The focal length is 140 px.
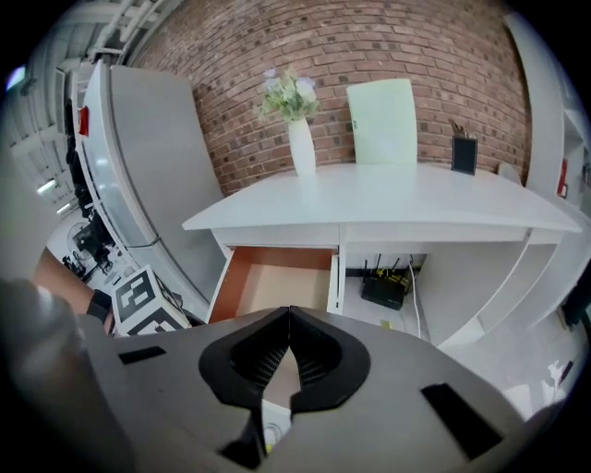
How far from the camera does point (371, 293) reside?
2.361ft

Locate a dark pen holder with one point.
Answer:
(464, 155)

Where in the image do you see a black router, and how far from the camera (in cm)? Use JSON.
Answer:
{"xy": [383, 292], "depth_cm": 70.3}

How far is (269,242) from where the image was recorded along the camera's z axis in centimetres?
29.6

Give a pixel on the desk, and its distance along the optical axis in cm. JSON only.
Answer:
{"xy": [389, 198], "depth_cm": 18.4}

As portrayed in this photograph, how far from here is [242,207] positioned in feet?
0.909

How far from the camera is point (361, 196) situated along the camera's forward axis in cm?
20.6

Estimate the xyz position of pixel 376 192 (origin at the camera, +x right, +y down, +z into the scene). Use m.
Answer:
(0.134, -0.072, 0.212)

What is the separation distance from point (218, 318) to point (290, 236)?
0.963ft

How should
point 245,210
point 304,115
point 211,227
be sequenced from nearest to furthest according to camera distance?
point 211,227
point 245,210
point 304,115

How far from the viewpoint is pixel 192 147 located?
1.862 feet

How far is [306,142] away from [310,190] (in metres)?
0.218

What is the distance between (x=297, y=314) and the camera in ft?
0.294

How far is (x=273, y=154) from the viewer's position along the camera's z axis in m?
0.677

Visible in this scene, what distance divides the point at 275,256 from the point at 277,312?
284mm

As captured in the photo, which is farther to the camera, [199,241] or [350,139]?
[199,241]

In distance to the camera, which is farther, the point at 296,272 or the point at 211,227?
the point at 296,272

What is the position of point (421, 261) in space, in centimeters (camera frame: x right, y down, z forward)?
(76.8, 16.2, 68.5)

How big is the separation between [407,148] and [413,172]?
0.183 m

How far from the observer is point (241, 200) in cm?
33.5
